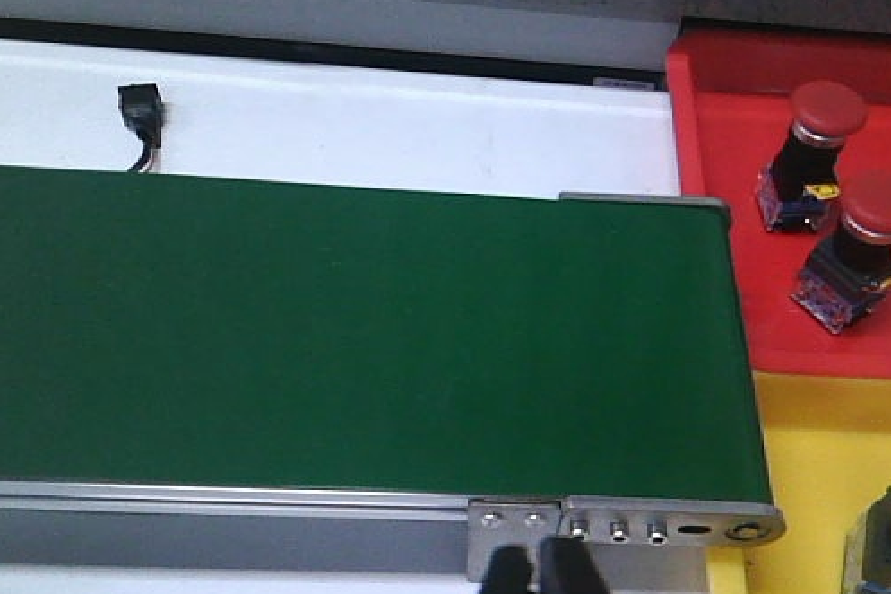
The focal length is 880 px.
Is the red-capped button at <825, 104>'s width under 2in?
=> Yes
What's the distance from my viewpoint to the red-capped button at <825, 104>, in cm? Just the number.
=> 43.4
